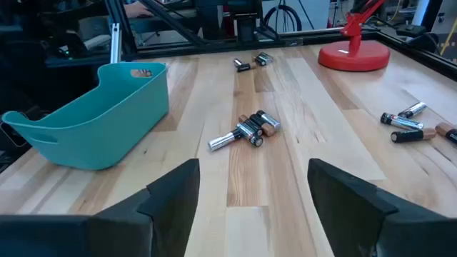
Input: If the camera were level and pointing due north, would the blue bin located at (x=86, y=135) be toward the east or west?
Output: west
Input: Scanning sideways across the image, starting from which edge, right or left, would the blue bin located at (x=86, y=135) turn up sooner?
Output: left
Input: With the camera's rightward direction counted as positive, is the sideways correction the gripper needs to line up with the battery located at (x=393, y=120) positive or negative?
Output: positive
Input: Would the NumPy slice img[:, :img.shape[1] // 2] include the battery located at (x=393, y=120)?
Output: no
